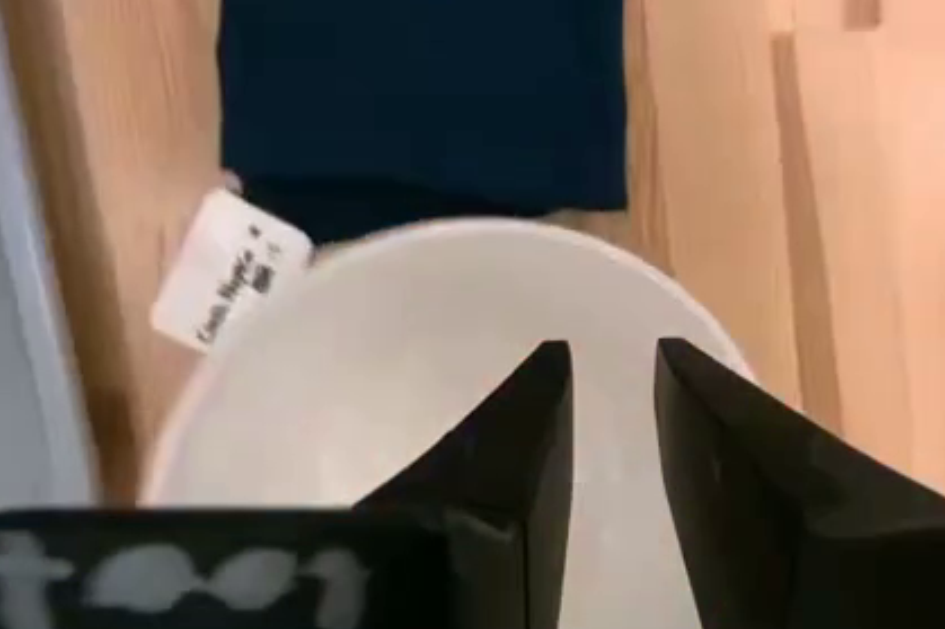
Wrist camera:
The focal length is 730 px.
gripper approach offset of the small white label card:
11 centimetres
the small white label card lateral offset from jaws:
11 centimetres left
